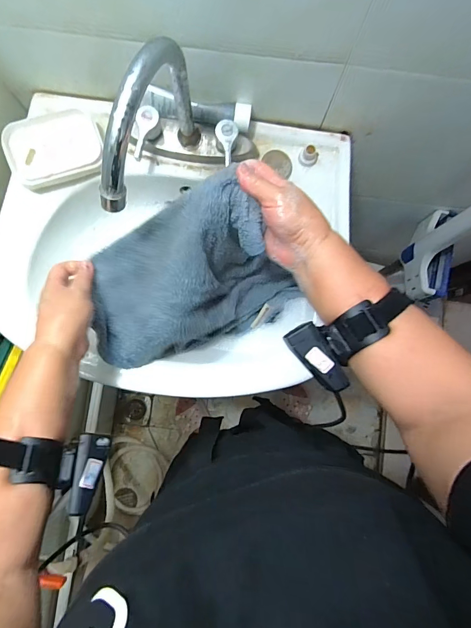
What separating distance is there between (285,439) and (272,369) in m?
0.127

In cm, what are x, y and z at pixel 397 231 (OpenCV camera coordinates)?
(37.1, -18.8, 85.0)

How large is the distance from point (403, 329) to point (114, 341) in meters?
0.323

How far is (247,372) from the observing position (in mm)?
517

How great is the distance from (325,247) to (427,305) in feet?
2.641

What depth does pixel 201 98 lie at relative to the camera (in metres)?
0.472

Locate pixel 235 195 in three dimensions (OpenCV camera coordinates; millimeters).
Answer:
(-1, -116, 359)

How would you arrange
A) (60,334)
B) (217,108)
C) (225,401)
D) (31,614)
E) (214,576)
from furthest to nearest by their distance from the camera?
1. (225,401)
2. (217,108)
3. (60,334)
4. (31,614)
5. (214,576)

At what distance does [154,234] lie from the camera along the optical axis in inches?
15.57

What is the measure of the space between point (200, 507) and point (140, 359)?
0.240 meters

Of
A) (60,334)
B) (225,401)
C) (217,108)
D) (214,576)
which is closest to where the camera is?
(214,576)

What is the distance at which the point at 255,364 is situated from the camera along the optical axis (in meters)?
0.518

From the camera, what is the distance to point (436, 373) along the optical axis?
302 millimetres

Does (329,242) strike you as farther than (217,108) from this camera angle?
No

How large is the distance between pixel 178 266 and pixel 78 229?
9.87 inches

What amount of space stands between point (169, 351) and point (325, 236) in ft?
0.867

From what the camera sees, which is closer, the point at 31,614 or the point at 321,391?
the point at 31,614

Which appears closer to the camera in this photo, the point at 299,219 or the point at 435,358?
the point at 435,358

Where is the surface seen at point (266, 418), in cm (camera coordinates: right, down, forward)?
(4.4, 15.2, 53.7)

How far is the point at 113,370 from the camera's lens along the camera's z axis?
19.31 inches

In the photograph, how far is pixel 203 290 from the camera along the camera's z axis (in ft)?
1.317

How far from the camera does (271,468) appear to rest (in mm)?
292

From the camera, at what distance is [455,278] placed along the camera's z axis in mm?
1106
